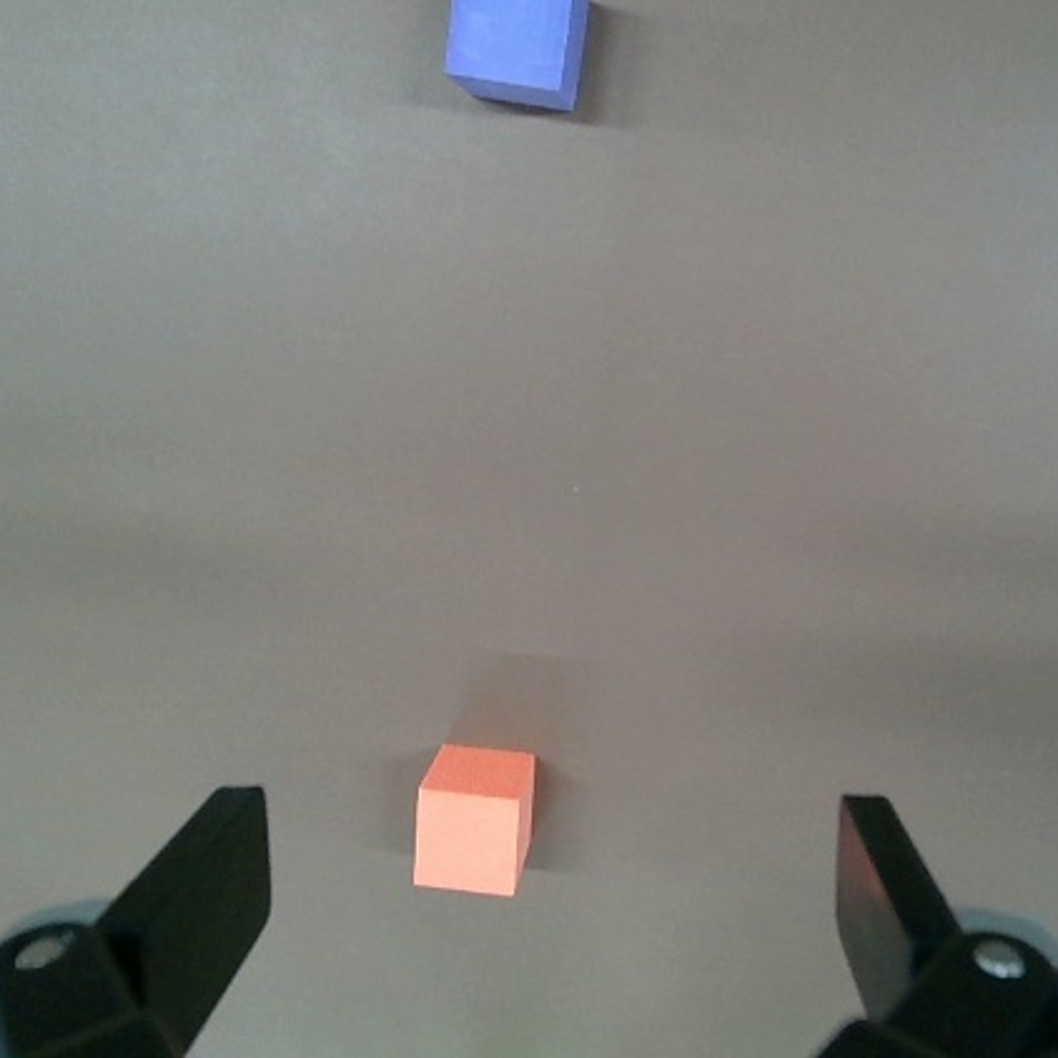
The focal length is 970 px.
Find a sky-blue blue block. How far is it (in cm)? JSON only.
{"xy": [515, 41], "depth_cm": 48.1}
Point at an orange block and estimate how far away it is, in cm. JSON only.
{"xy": [477, 793], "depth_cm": 57.1}
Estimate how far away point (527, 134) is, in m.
0.549
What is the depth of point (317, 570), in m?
0.604
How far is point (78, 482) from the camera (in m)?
0.602
